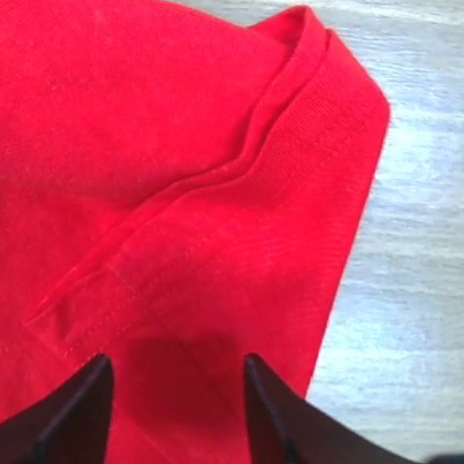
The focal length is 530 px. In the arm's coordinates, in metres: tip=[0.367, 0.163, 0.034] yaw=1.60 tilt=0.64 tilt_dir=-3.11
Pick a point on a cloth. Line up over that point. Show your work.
Cloth: at (28, 174)
Spot straight below the gripper: (176, 351)
Offset right in the image ≈ -0.036 m
Offset up in the image ≈ 0.053 m
Image right, in the arm's axes = (cos(yaw), sin(yaw)) = (cos(1.60), sin(1.60)) = (-0.029, 1.000)
Image up, in the arm's axes = (-sin(yaw), cos(yaw)) = (-1.000, -0.029)
Move = offset right * image right + offset up * image up = -0.036 * (-0.029, 1.000) + 0.053 * (-1.000, -0.029) = (-0.052, -0.038) m
New position = tip + move = (0.367, 0.163) + (-0.052, -0.038) = (0.315, 0.125) m
Length of the move = sqrt((-0.052)^2 + (-0.038)^2) = 0.064 m
Lined up to begin with (within 0.02 m)? 0.064 >= 0.02, so no
